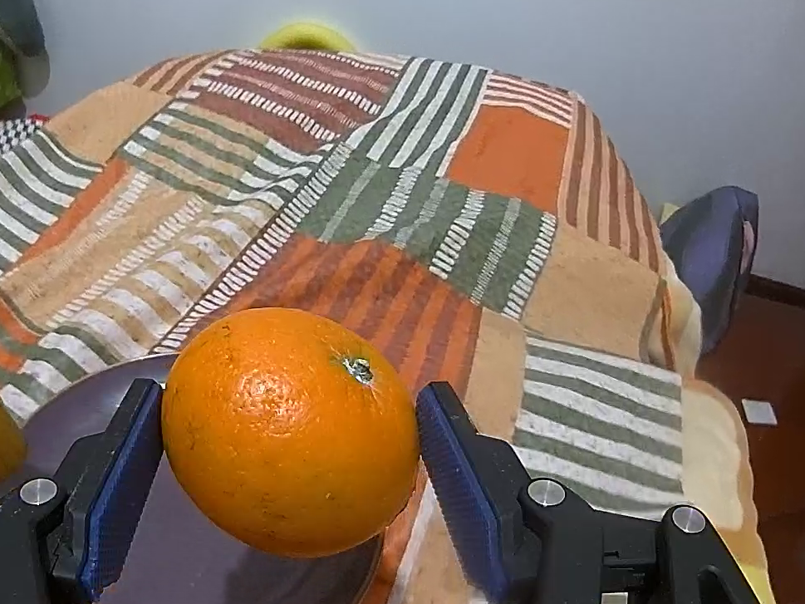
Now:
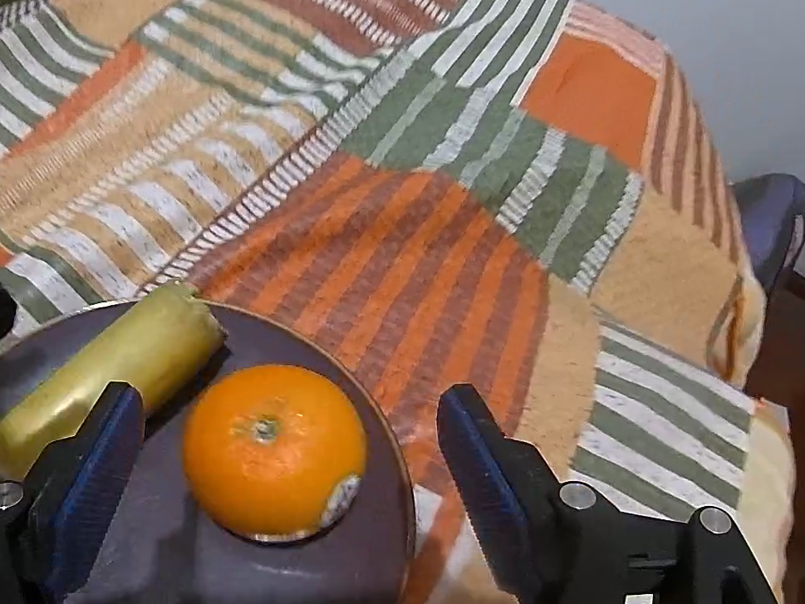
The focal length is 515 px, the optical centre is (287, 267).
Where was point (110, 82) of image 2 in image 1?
[101, 193]
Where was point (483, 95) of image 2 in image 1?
[411, 172]
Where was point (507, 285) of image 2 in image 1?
[443, 318]
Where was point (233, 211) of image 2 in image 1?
[216, 288]
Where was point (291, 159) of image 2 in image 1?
[257, 243]
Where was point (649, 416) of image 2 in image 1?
[577, 398]
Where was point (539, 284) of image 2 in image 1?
[472, 315]
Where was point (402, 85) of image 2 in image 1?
[343, 173]
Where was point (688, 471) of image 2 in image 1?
[622, 436]
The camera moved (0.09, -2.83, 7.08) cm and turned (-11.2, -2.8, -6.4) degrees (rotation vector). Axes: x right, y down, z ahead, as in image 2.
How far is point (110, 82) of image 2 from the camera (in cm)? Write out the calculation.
Match in image 1: (101, 193)
Lens distortion: too large to triangulate
Depth ≈ 35.9 cm
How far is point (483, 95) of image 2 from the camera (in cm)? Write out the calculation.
Match in image 1: (411, 172)
Lens distortion: too large to triangulate
Depth ≈ 35.6 cm
